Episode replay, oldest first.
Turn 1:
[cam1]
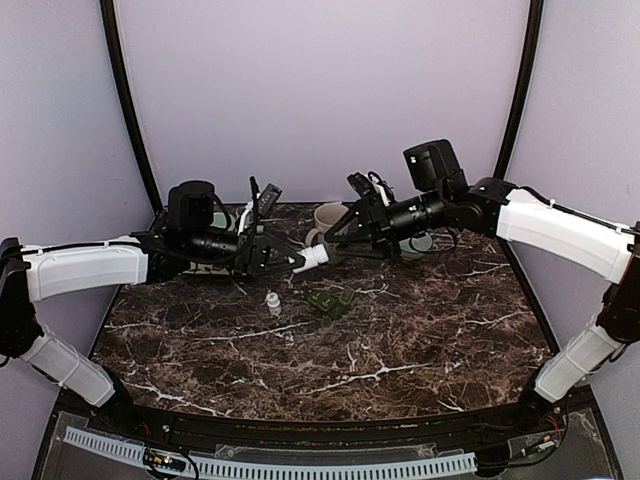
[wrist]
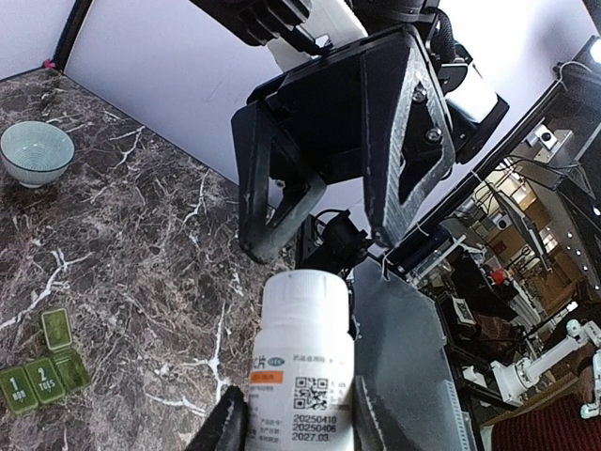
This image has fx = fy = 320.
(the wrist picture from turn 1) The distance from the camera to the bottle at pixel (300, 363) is 8.3 centimetres.
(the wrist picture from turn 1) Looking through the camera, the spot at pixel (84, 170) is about 42.9 centimetres away.
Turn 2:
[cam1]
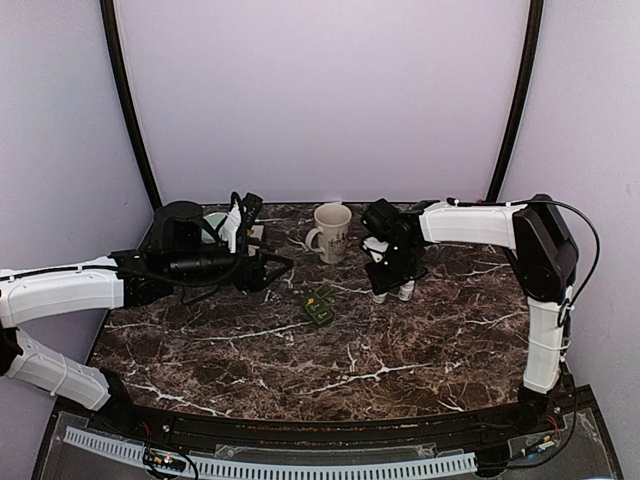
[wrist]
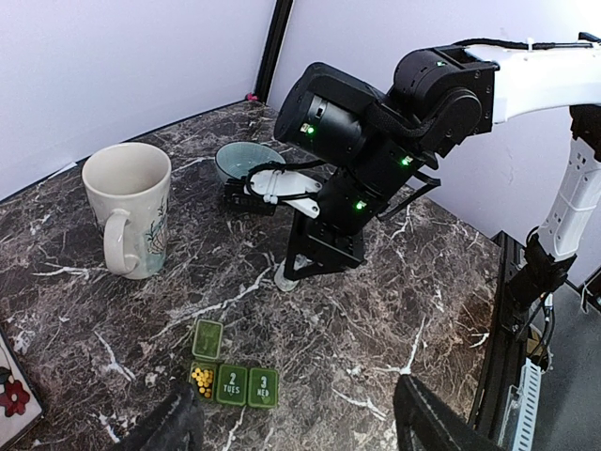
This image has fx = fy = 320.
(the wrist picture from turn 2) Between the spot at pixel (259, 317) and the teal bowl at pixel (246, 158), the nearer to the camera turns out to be the spot at pixel (259, 317).
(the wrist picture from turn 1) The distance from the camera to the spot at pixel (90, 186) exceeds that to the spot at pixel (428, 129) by 28.9 centimetres.
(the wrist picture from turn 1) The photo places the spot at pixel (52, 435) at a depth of 18.9 centimetres.
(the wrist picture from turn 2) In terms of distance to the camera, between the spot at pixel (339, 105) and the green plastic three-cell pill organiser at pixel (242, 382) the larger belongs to the green plastic three-cell pill organiser at pixel (242, 382).
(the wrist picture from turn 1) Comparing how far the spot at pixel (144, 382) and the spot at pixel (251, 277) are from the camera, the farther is the spot at pixel (251, 277).
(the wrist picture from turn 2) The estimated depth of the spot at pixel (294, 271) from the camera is 36.4 centimetres.
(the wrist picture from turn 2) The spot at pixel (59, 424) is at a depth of 21.1 centimetres.
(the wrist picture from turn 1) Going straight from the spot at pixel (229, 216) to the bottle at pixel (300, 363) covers 53.1 centimetres.
